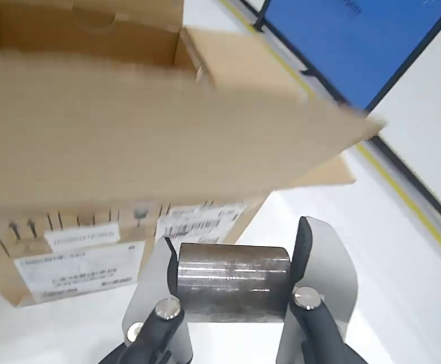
Query: Compute the depth of the metal cylinder at x=231, y=281 in camera coordinates. [cm]
Result: 10.3 cm
Query: Calculate the distance from the point at x=397, y=153 to the metal cylinder at x=231, y=281. [cm]
Result: 235.1 cm
Query: Tell me which of the point at x=397, y=153 and the point at x=283, y=35 sits nearer to the lens.
Result: the point at x=397, y=153
Query: How much further from the camera does the point at x=357, y=154 appear to be than the point at x=337, y=265 in cm?
Result: 192.7 cm
